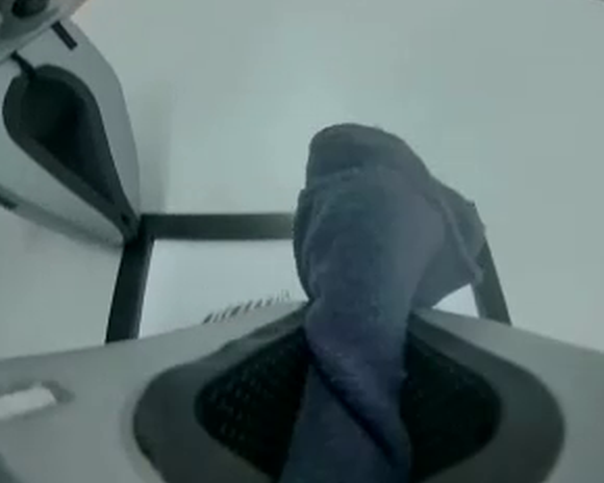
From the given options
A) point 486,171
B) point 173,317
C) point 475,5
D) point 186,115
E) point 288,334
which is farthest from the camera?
point 475,5

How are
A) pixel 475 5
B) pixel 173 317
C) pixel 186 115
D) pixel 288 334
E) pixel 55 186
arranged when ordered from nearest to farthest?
1. pixel 288 334
2. pixel 55 186
3. pixel 173 317
4. pixel 186 115
5. pixel 475 5

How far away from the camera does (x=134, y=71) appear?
0.245m

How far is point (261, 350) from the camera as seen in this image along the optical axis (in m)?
0.084

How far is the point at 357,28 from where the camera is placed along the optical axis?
259 mm

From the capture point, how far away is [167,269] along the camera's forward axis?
0.175m

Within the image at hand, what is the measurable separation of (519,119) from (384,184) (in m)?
0.197

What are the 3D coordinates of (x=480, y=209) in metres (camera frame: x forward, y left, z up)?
(0.180, -0.111, 0.016)

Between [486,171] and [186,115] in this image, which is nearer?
[486,171]

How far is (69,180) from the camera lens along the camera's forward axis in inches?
5.18

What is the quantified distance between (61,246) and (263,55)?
21.6 centimetres

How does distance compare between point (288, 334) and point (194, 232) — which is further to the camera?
point (194, 232)

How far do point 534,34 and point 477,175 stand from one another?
0.836ft

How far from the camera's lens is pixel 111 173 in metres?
0.150

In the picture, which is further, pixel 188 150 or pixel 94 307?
pixel 188 150

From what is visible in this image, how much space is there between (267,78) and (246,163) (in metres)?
0.086

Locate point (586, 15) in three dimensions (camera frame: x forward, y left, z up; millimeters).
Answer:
(280, -435, 317)

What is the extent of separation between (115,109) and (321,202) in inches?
5.07

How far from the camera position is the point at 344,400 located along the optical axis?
0.295 feet

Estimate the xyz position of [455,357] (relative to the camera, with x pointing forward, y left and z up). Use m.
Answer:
(0.075, -0.037, -0.030)

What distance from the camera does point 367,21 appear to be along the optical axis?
263 millimetres

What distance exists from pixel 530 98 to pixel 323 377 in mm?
278

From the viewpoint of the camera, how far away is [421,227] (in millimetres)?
99
